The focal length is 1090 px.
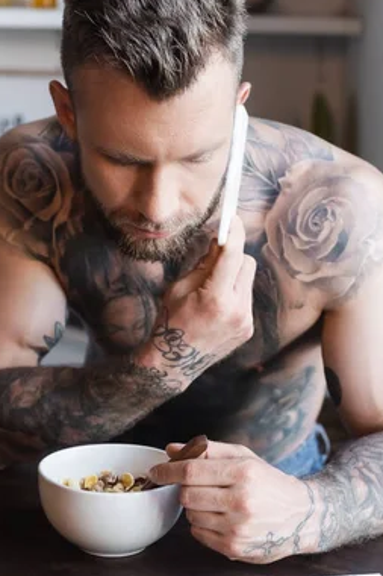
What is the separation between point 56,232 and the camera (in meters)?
1.36

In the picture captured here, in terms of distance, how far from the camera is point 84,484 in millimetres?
1028

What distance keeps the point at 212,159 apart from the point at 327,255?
0.23 meters

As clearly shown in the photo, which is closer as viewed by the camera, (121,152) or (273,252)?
(121,152)

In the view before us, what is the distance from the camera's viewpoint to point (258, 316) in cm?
133

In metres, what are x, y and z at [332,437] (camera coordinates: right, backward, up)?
(0.28, -2.17, -0.30)

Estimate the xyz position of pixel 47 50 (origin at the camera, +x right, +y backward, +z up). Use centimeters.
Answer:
(-38, -289, 63)

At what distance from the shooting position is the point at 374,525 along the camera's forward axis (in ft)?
3.46

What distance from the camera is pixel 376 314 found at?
125 centimetres

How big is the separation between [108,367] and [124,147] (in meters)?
0.26

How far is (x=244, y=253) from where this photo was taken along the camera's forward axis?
4.25ft

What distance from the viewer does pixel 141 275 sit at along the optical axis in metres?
1.35

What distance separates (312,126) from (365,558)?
1.96m

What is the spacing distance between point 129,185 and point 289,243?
26 centimetres

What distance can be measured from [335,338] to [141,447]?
0.32 m

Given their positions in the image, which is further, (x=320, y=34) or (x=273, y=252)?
(x=320, y=34)

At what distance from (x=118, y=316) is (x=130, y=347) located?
0.14 feet

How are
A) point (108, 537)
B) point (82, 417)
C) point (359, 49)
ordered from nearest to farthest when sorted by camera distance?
point (108, 537) → point (82, 417) → point (359, 49)

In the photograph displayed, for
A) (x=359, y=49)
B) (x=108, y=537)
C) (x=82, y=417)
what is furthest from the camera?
(x=359, y=49)

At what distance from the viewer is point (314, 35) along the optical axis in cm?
288

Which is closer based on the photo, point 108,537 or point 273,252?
point 108,537

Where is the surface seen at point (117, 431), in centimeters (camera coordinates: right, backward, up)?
(-8, -122, -16)

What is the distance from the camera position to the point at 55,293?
136 cm
